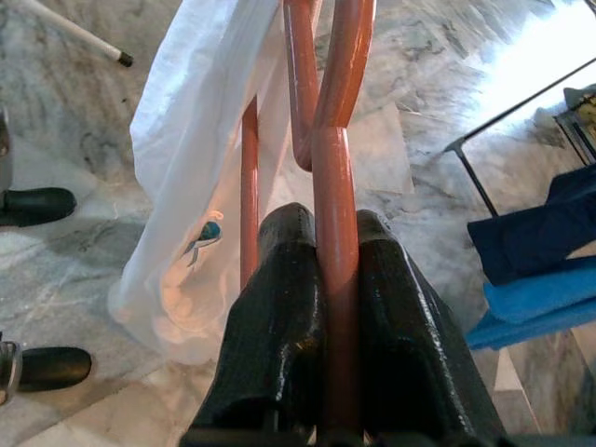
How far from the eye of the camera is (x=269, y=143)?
16.6 cm

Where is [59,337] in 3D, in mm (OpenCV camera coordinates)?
(-427, 211, 665)

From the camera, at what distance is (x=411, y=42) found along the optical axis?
4.566ft

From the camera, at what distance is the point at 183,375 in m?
0.72

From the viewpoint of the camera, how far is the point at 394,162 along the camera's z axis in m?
1.14

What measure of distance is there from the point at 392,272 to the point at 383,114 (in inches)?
47.51

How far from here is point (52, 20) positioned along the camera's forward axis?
790mm

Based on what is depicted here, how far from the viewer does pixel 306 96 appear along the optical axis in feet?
0.30

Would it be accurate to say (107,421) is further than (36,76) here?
No

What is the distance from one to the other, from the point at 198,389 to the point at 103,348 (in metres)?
0.19

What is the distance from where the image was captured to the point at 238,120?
6.44 inches

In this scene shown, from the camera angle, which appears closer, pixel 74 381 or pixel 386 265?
pixel 386 265

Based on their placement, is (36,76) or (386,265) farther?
(36,76)

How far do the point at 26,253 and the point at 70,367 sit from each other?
8.93 inches

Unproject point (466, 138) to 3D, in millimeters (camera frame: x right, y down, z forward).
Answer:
(527, -255, 1183)

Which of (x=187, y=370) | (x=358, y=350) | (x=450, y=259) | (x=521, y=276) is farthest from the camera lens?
(x=450, y=259)

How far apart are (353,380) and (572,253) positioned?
631mm

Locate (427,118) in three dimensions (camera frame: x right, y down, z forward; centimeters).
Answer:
(43.6, -34.0, 127.1)

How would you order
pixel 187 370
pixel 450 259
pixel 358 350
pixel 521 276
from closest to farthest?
pixel 358 350 < pixel 521 276 < pixel 187 370 < pixel 450 259

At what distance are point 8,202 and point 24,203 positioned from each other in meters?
0.02

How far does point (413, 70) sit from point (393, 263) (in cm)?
143.4

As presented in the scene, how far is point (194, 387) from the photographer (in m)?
0.72

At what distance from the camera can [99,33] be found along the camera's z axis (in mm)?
913
